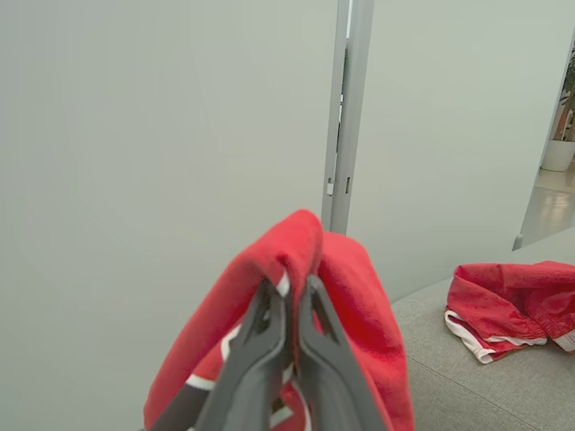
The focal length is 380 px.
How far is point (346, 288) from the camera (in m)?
0.12
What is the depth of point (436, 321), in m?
0.54
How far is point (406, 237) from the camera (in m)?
0.98
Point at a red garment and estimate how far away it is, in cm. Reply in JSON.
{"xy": [517, 304], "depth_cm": 48.0}
